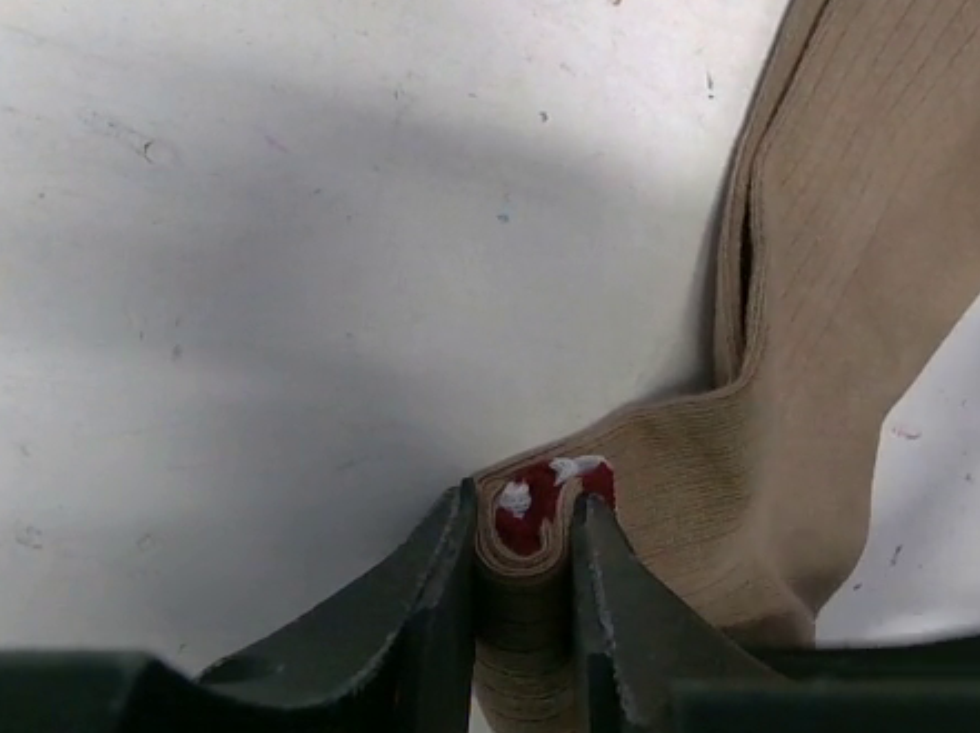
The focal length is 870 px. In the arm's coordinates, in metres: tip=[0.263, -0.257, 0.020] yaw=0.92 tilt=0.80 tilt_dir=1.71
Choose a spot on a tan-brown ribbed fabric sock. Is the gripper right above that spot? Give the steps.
Tan-brown ribbed fabric sock: pixel (963, 36)
Spot straight below the gripper: (499, 490)
Offset right in the image ≈ 0.111 m
Offset up in the image ≈ 0.080 m
Image right, in the arm's axes = (cos(yaw), sin(yaw)) = (cos(0.92), sin(0.92)) = (0.606, 0.796)
Image up, in the arm's axes = (-sin(yaw), cos(yaw)) = (-0.796, 0.606)
Move = offset right * image right + offset up * image up = 0.111 * (0.606, 0.796) + 0.080 * (-0.796, 0.606) = (0.004, 0.137) m
Target = tip + move = (0.263, -0.257) + (0.004, 0.137) = (0.267, -0.120) m
Distance to move = sqrt(0.004^2 + 0.137^2) = 0.137 m
Lined up (within 0.02 m)? 0.137 >= 0.02, so no
